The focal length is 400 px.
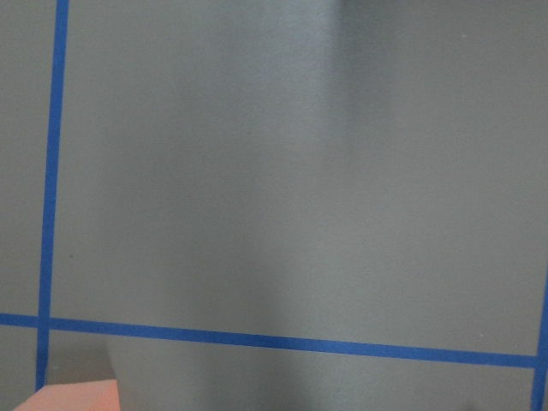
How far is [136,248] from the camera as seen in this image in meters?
0.320

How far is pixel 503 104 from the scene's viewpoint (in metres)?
0.302

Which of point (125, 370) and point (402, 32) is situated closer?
point (402, 32)

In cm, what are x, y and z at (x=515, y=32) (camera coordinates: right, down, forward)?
(18.3, -13.1, 29.9)

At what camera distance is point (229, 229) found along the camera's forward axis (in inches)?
12.43

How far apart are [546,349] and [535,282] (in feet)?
0.178

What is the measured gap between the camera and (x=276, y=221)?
1.030ft

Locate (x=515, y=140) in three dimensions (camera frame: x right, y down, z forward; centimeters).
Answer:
(18.5, -4.9, 30.3)

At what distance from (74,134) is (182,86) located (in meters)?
0.096

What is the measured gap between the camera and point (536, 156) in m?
0.303

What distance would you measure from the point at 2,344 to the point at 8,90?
0.210 meters

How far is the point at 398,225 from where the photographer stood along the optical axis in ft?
1.016

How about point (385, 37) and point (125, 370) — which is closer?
point (385, 37)

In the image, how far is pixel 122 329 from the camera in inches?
12.73

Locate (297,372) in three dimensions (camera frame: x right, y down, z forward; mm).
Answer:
(19, 136, 319)

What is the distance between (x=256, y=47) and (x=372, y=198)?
0.486 feet

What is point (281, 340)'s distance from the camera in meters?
0.318

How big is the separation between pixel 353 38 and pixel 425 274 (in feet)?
0.631

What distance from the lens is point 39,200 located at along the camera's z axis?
0.321 meters

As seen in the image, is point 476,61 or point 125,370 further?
point 125,370

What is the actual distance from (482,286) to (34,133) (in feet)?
1.236
